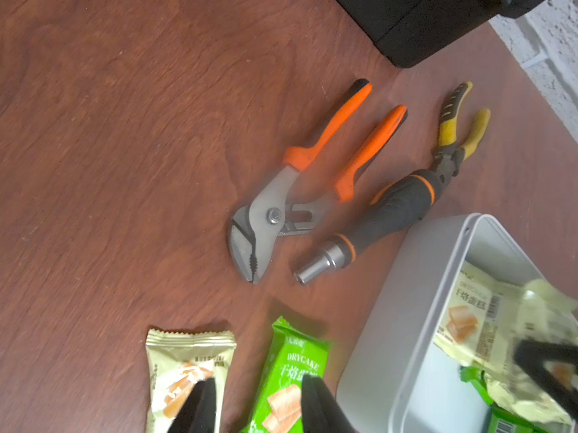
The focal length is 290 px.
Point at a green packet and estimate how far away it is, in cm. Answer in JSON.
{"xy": [297, 357], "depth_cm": 19.5}
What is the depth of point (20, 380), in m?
0.149
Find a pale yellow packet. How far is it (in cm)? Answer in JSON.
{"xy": [188, 359], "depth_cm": 16.9}
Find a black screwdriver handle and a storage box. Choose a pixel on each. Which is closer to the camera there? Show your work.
Black screwdriver handle: at (401, 204), depth ≈ 22.9 cm
Storage box: at (406, 402), depth ≈ 17.8 cm
Depths: 17.8 < 22.9
Closer to the camera: storage box
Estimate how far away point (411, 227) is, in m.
0.270
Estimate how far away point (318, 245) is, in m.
0.224
